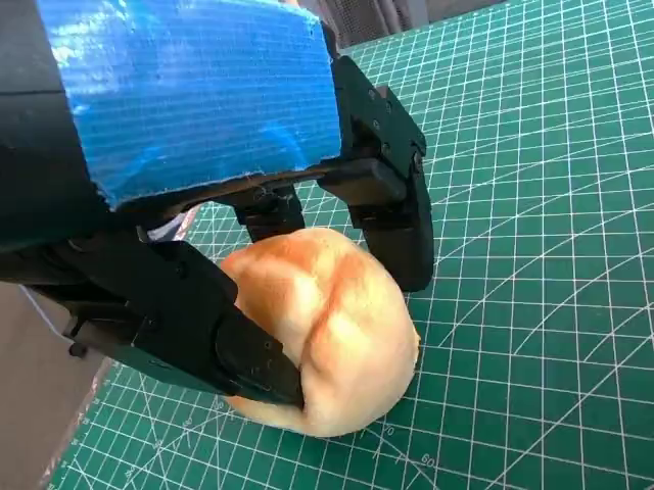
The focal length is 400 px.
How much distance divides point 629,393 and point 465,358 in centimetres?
4.5

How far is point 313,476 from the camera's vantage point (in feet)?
0.45

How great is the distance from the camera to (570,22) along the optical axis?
8.30 inches

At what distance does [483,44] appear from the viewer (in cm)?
23.3

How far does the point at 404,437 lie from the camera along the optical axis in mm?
131

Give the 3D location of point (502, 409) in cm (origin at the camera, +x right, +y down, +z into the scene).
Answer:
(5.5, 5.0, 12.3)

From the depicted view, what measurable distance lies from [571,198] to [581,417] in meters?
0.08

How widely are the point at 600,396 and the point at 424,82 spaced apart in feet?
0.62

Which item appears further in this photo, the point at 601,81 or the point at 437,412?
the point at 601,81

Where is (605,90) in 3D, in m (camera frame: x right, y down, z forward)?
(0.124, -0.070, 0.176)

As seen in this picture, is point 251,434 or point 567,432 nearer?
point 567,432

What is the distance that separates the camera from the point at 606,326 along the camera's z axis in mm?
124

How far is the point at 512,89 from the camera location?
0.662 ft

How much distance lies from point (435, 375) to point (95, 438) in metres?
0.16

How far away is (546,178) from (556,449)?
10.3 cm

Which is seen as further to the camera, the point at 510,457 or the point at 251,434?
the point at 251,434

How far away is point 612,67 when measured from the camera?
0.18m

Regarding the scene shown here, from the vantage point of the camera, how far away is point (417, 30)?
0.907 feet

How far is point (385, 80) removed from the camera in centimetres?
25.8

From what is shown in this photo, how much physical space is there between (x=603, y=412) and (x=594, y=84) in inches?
5.74

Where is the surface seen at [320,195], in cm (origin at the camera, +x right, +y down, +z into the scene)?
(-0.3, -2.8, 22.0)
